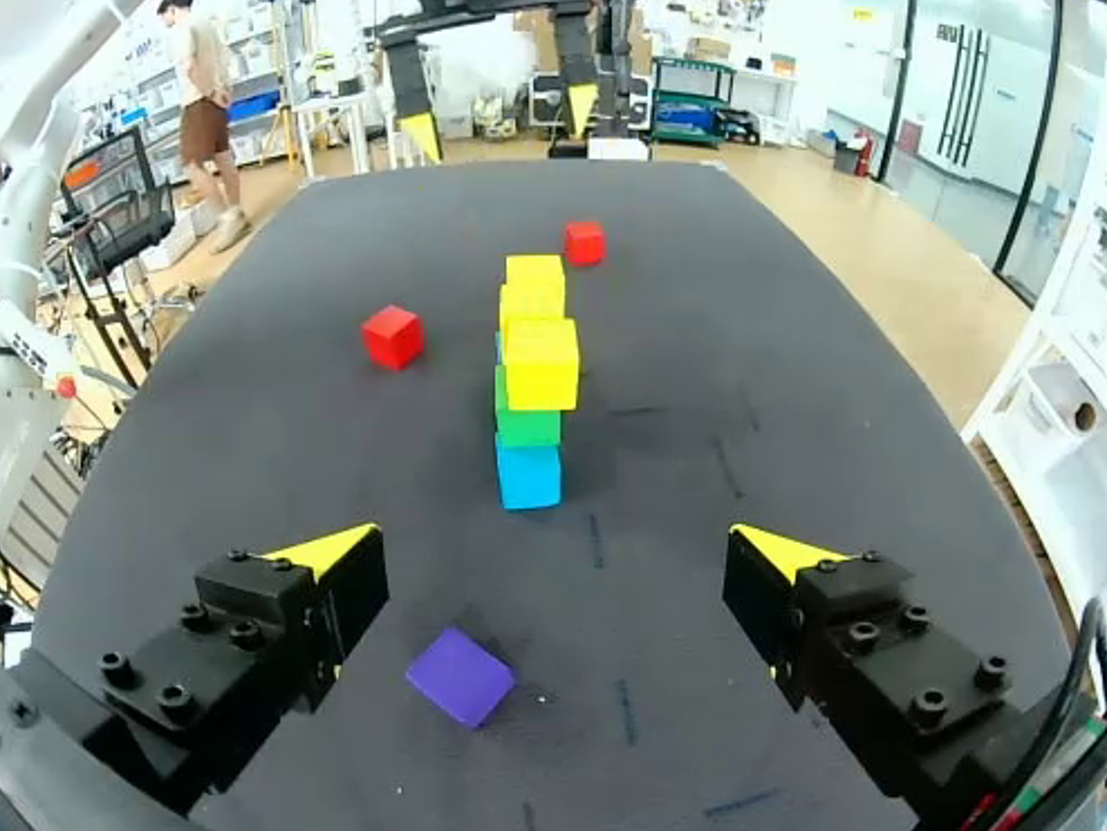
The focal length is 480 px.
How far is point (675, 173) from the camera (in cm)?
66.6
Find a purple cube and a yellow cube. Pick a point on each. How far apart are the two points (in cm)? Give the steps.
Purple cube: at (456, 673), depth ≈ 14.9 cm
Yellow cube: at (541, 348), depth ≈ 20.1 cm
Difference in the image plane ≈ 12.8 cm
Depth difference = 20.1 - 14.9 = 5.2 cm
Distance = sqrt(difference in the image plane^2 + depth difference^2) = sqrt(12.8^2 + 5.2^2) = 13.8 cm
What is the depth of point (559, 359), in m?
0.20
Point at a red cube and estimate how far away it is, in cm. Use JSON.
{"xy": [391, 332], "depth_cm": 30.5}
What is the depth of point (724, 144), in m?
3.77
